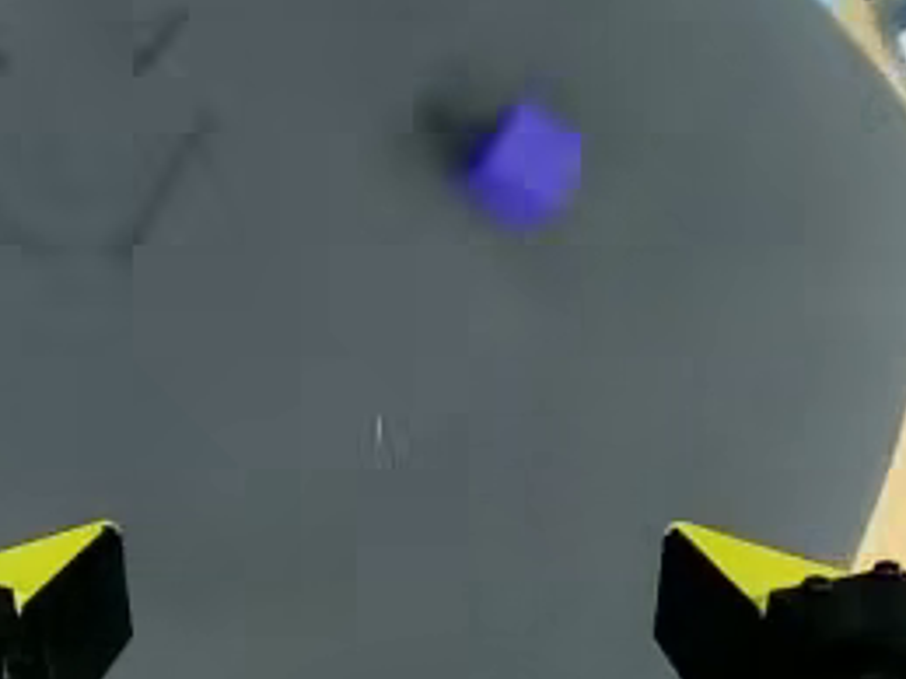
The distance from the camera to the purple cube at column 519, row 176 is 249 millimetres.
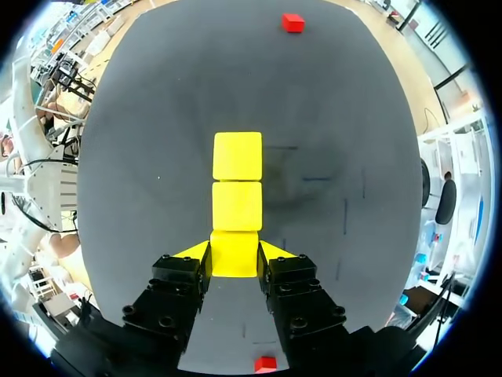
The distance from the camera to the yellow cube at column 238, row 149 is 103 millimetres.
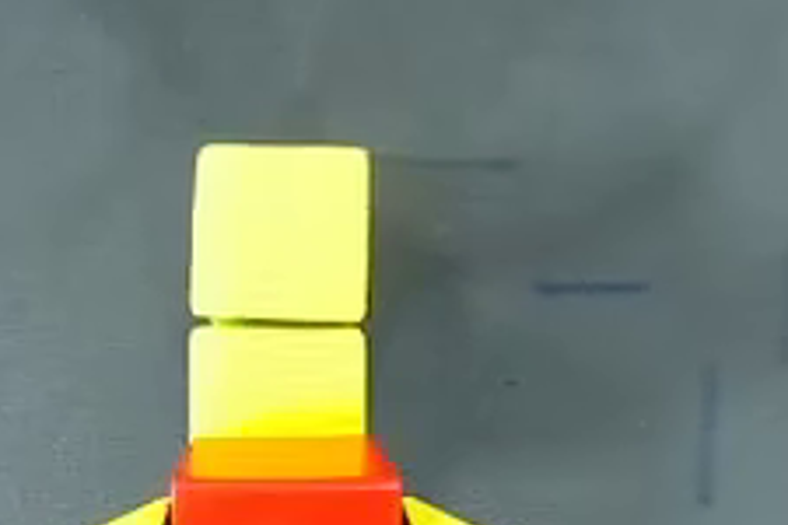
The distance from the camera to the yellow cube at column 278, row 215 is 126 millimetres.
